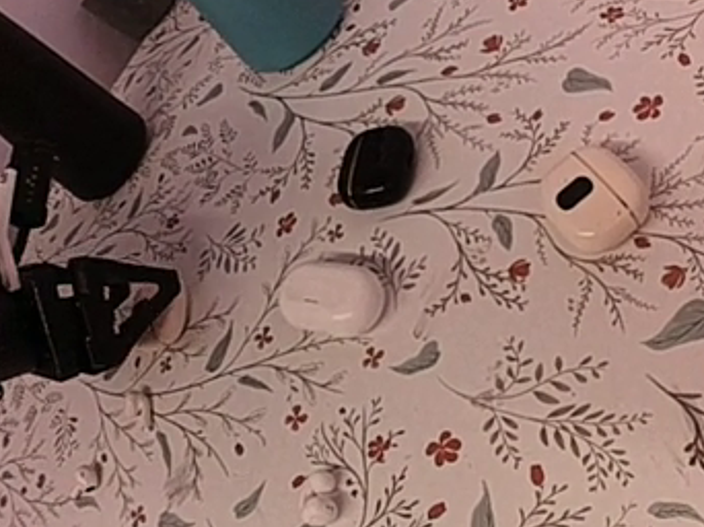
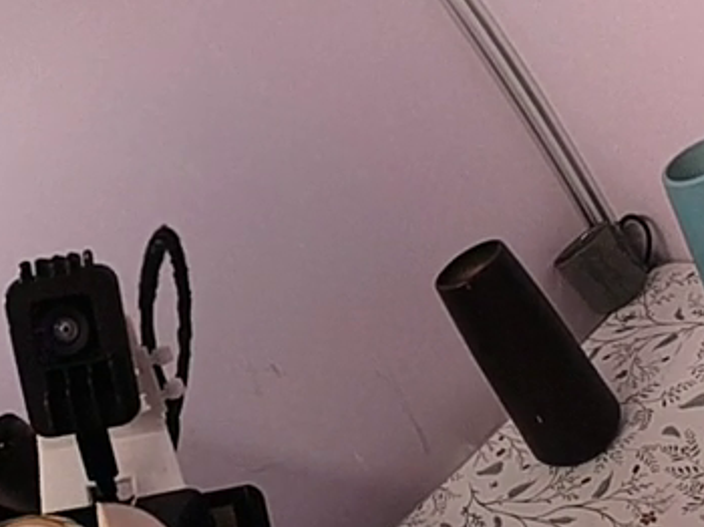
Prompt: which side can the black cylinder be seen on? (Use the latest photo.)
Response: right

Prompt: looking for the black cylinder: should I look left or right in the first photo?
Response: left

